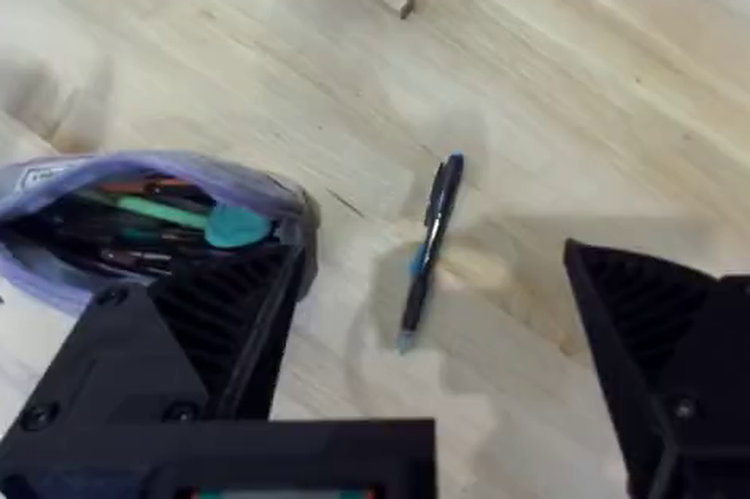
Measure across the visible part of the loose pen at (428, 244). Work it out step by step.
Real size ≈ 14.3 cm
Opposite edges: (400, 348), (454, 153)
Size in pixels = √((454 − 400)² + (348 − 153)²) = 202 px
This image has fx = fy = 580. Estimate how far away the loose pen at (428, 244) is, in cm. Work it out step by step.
Depth = focal length × real size / size in pixels = 580 × 14.3 / 202 = 41.1 cm
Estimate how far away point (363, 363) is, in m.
0.41
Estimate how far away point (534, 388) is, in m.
0.41
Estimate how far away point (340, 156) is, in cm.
42.3
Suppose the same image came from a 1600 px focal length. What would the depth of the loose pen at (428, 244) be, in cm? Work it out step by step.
Depth = focal length × real size / size in pixels = 1600 × 14.3 / 202 = 113.3 cm
